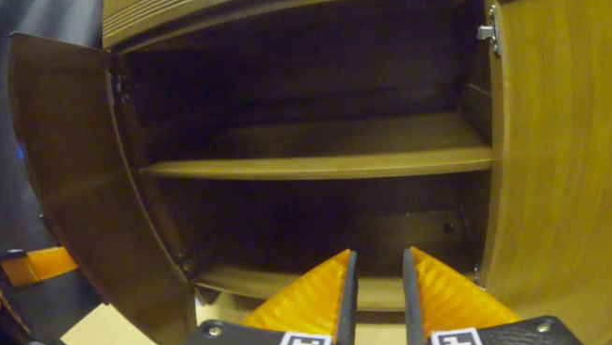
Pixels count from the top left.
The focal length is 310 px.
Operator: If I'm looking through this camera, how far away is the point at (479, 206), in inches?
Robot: 15.5 inches, roughly.
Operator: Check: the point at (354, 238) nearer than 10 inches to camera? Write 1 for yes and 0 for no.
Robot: 0
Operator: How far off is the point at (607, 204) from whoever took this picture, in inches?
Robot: I'd say 3.6 inches.
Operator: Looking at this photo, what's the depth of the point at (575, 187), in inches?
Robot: The depth is 4.9 inches.
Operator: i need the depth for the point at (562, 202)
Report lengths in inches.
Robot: 5.6 inches from the camera.
